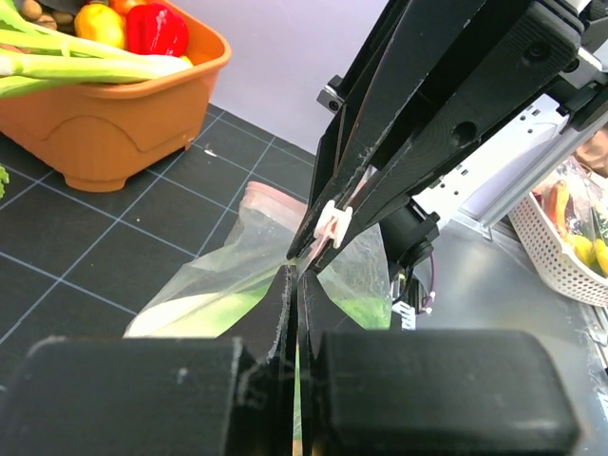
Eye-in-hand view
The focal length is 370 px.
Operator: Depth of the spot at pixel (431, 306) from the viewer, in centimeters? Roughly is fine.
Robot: 58
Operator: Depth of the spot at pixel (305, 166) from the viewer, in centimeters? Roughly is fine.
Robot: 71
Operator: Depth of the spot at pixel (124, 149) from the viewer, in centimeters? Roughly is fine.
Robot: 44
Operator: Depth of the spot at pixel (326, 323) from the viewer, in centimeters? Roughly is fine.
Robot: 9
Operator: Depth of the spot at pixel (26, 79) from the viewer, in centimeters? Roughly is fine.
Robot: 29
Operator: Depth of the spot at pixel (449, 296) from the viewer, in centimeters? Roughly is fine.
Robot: 61
